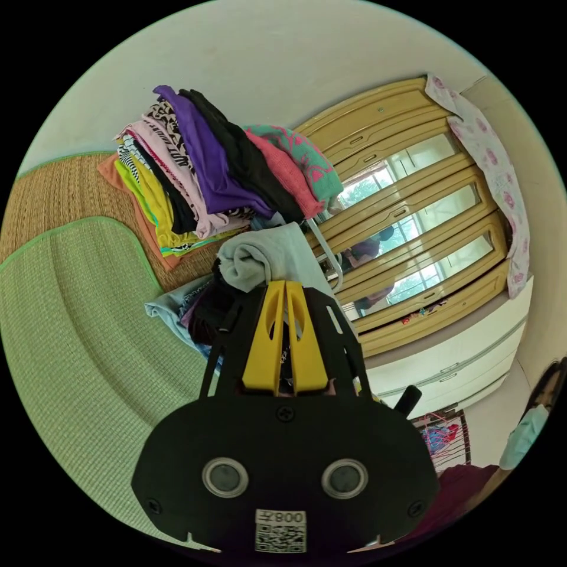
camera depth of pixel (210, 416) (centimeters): 4.4
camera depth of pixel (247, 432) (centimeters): 4.1
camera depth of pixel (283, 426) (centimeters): 4.3
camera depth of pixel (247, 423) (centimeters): 4.4
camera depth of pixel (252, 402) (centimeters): 5.0
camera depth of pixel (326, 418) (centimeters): 4.5
